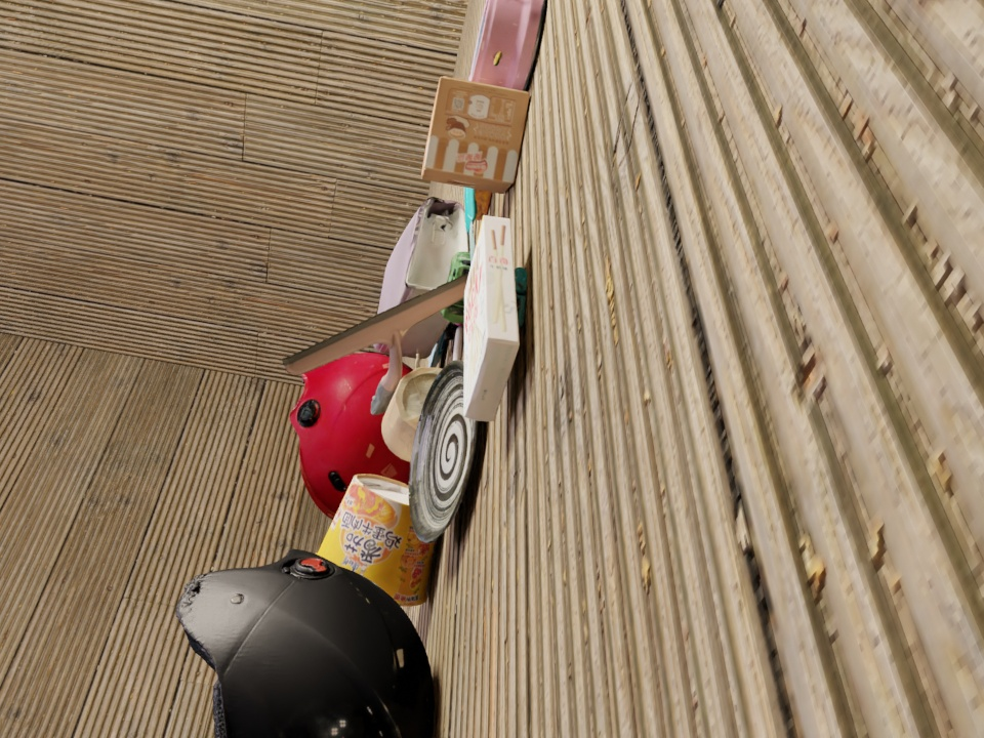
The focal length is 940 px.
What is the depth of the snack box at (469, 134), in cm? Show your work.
Endpoints: (483, 83), (464, 186)
Physical span ≈ 10.9 cm
Apparent span = √((483 - 464)² + (186 - 83)²) = 105 px
Depth = focal length · physical span / apparent span = 940 · 10.9 / 105 = 97.6 cm
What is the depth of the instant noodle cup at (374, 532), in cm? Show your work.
Endpoints: (319, 546), (427, 597)
Physical span ≈ 13.3 cm
Apparent span = √((427 - 319)² + (597 - 546)²) = 119 px
Depth = focal length · physical span / apparent span = 940 · 13.3 / 119 = 105.1 cm
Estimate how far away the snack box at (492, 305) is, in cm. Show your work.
Endpoints: (490, 216), (489, 422)
Physical span ≈ 16.4 cm
Apparent span = √((490 - 489)² + (422 - 216)²) = 206 px
Depth = focal length · physical span / apparent span = 940 · 16.4 / 206 = 74.8 cm
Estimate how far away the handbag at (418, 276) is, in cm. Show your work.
Endpoints: (452, 200), (406, 356)
Physical span ≈ 21.4 cm
Apparent span = √((452 - 406)² + (356 - 200)²) = 163 px
Depth = focal length · physical span / apparent span = 940 · 21.4 / 163 = 123.4 cm
